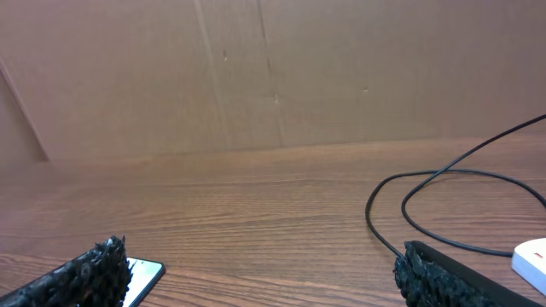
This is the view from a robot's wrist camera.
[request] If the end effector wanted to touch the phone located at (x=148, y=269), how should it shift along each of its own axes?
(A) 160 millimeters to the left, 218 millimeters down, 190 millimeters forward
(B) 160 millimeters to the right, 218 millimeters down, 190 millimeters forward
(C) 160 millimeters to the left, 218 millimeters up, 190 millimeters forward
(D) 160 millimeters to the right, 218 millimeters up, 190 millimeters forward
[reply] A
